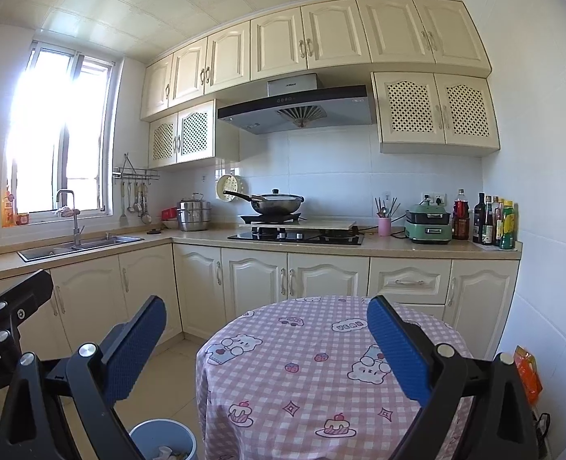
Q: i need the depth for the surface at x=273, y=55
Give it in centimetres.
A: Approximately 131.4 centimetres
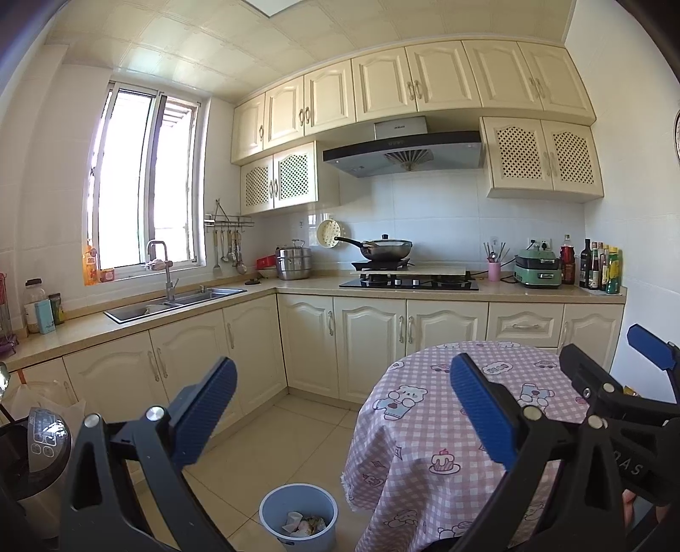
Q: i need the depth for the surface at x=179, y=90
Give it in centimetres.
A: Approximately 134.9 centimetres
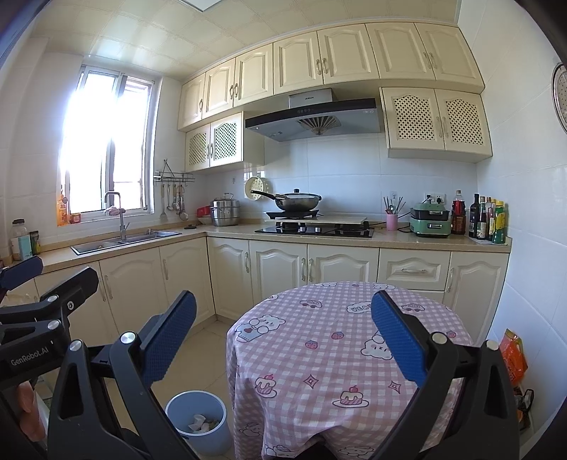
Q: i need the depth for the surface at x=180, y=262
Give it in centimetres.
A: Approximately 140.8 centimetres
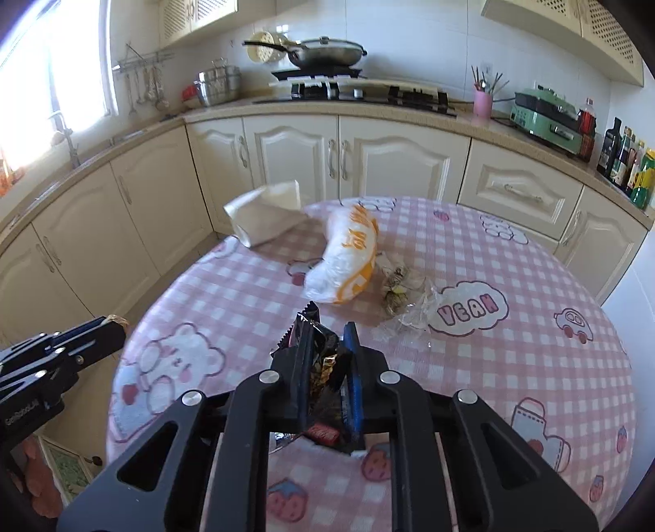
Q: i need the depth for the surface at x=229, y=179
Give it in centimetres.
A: Approximately 109.7 centimetres
